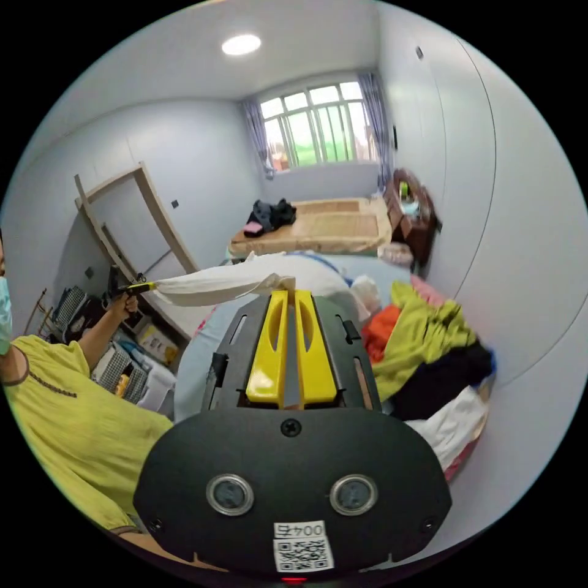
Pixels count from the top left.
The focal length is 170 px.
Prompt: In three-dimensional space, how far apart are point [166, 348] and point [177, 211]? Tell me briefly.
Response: 2.87 meters or so.

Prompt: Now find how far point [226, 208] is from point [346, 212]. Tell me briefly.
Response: About 3.20 meters apart.

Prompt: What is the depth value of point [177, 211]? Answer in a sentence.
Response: That's 2.96 meters.

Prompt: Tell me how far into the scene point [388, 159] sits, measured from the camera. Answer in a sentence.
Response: It's about 3.30 meters away.

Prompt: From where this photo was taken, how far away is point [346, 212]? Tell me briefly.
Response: Around 3.39 meters.

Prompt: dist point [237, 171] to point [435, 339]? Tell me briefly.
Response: 5.70 meters

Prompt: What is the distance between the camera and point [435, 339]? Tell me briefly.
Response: Roughly 0.62 meters from the viewpoint.

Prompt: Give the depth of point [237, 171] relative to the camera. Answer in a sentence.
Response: Its depth is about 4.02 meters.

